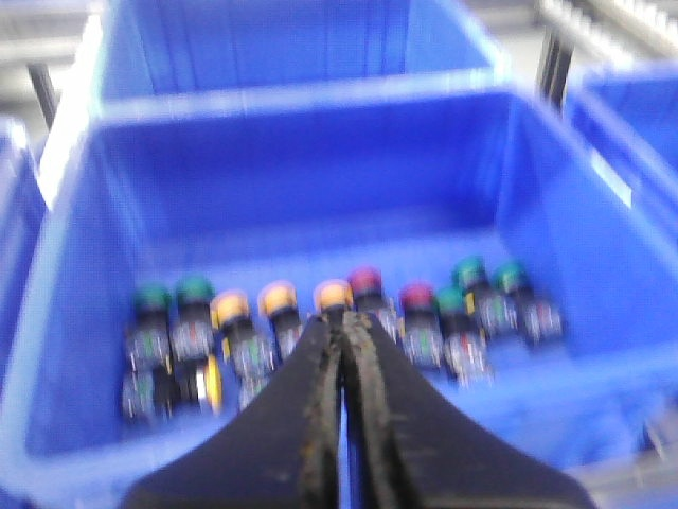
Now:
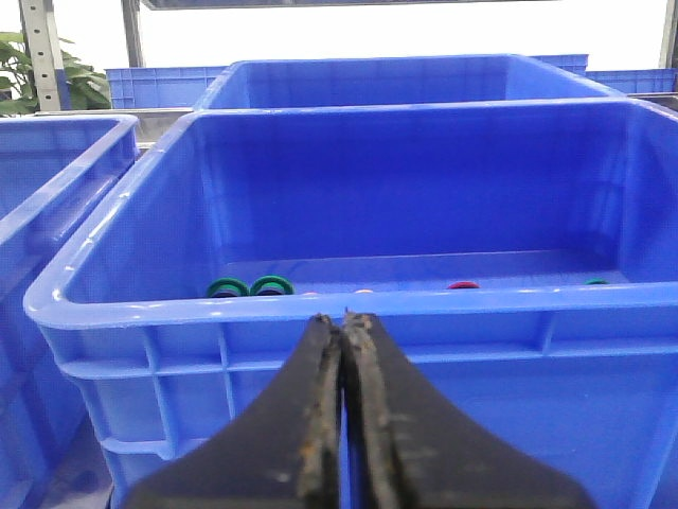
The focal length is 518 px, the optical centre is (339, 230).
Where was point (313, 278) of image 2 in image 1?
[231, 258]
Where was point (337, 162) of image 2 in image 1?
[244, 155]
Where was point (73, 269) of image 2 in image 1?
[26, 408]
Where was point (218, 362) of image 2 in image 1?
hidden
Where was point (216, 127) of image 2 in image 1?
[118, 134]
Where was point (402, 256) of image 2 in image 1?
[311, 225]
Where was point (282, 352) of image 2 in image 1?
hidden
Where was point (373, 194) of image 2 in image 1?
[281, 179]
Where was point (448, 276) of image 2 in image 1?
[352, 242]
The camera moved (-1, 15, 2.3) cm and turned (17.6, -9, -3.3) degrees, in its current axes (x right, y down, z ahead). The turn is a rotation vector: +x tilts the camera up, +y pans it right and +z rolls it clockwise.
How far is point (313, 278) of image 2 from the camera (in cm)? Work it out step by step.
Same point in image 1: (231, 258)
Lens distortion: small
Without the rotation = (231, 258) rotated by (-17.6, 9, 3.3) degrees = (304, 419)
Shift in y = 419 - 278 = 141 px
Pixels from centre = 419 - 230 = 189 px
Depth = (focal length × move down - pixels from centre × move ahead) / shift = (518 × 15 - 189 × 2.3) / 141 = (7770 - 434.7) / 141 = 7335.3 / 141 = 52.0 cm
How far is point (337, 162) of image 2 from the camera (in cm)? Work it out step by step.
Same point in image 1: (244, 155)
Lens distortion: small
Without the rotation = (244, 155) rotated by (-17.6, 9, 3.3) degrees = (327, 313)
Shift in y = 313 - 162 = 151 px
Pixels from centre = 313 - 230 = 83 px
Depth = (focal length × move down - pixels from centre × move ahead) / shift = (518 × 15 - 83 × 2.3) / 151 = (7770 - 190.9) / 151 = 7579.1 / 151 = 50.2 cm
